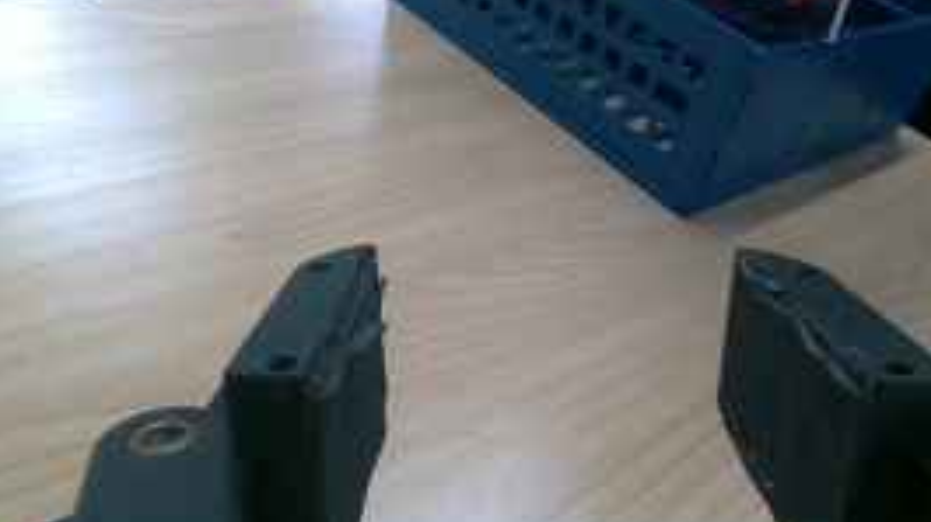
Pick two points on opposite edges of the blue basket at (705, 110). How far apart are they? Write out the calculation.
Physical size ≈ 32.4 cm
Edge pixels: (408, 6), (903, 115)
Apparent size = √((903 - 408)² + (115 - 6)²) = 507 px
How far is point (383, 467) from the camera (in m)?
0.232
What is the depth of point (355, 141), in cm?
35.5
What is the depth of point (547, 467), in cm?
24.6
